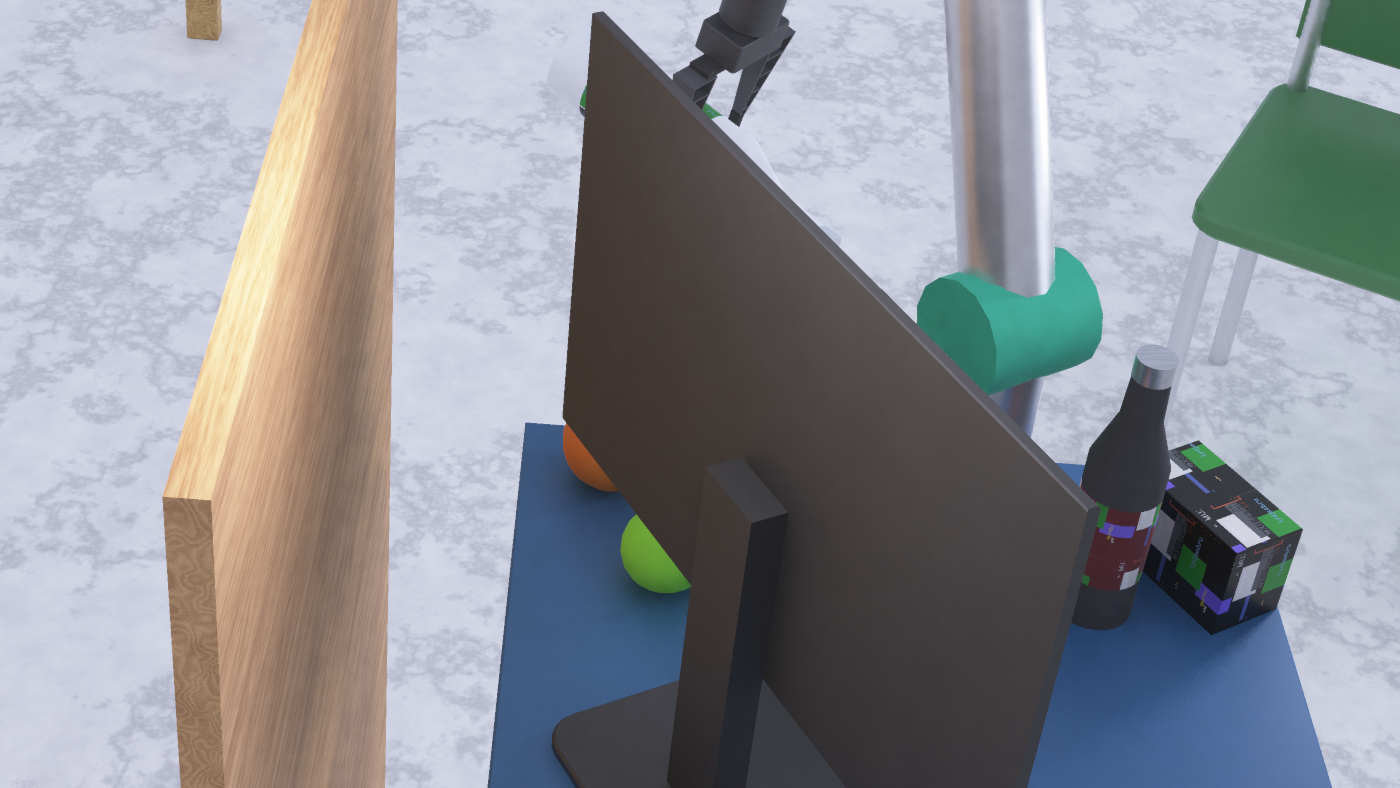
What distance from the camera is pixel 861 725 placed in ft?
4.24

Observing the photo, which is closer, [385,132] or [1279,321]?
[385,132]

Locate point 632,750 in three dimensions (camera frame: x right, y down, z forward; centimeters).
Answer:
(-4.6, 24.1, 151.7)

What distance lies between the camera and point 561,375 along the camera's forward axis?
3.13 metres

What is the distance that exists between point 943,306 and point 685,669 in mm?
376

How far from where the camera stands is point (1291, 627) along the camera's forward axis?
2850 millimetres

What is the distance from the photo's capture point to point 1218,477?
1702mm

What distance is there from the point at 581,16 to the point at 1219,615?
8.280 feet

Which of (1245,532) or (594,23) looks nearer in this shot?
(594,23)

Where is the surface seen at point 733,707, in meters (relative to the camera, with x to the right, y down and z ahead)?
(0.021, 0.195, 1.393)

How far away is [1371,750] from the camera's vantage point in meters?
2.69

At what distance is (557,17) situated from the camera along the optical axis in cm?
396.4

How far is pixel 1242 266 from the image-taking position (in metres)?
3.19

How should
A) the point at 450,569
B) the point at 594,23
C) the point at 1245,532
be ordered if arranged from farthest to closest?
the point at 450,569
the point at 1245,532
the point at 594,23

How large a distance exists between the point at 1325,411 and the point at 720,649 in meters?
2.06

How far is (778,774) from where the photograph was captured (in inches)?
59.54

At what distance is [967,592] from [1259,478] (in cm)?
203.5
